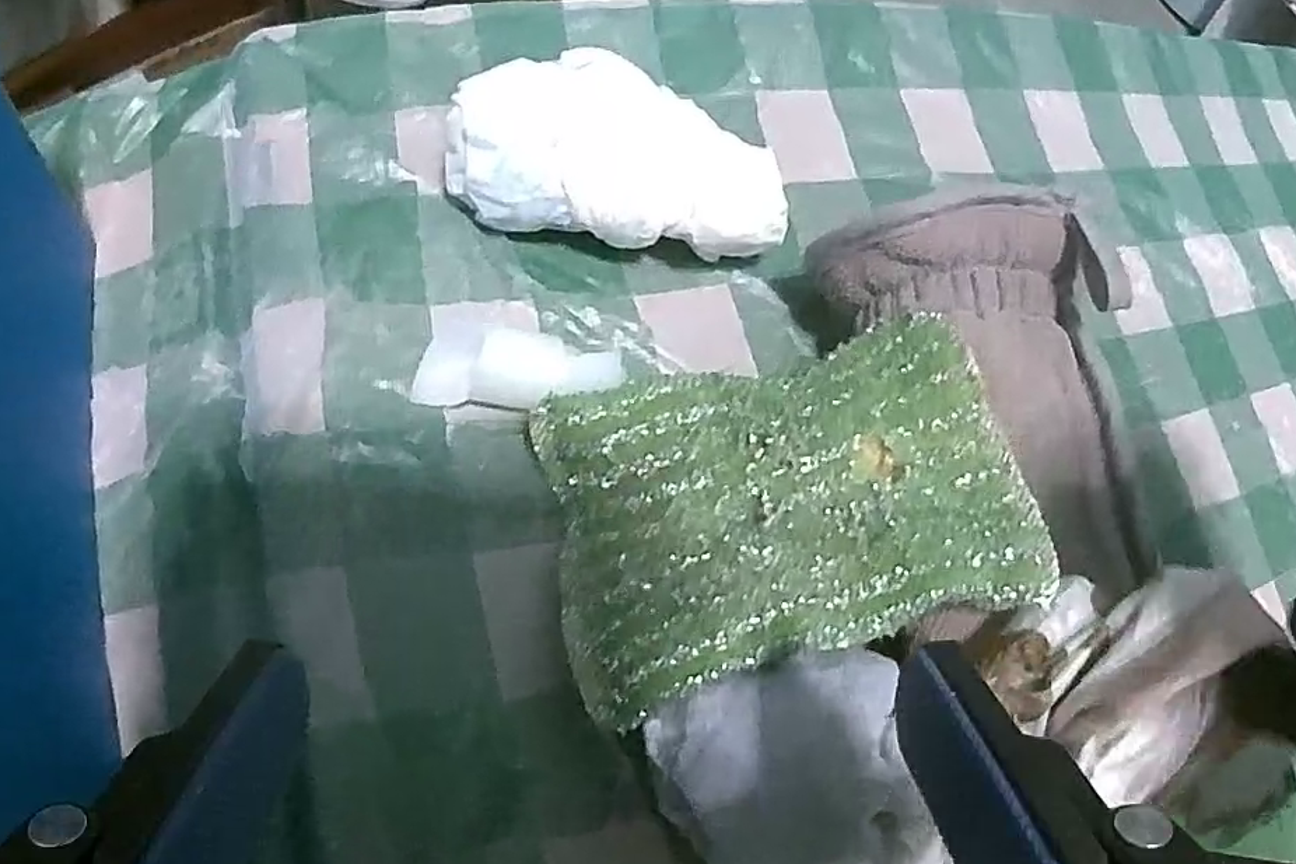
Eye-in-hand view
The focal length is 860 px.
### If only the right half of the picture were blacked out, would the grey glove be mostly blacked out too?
yes

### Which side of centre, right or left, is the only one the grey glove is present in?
right

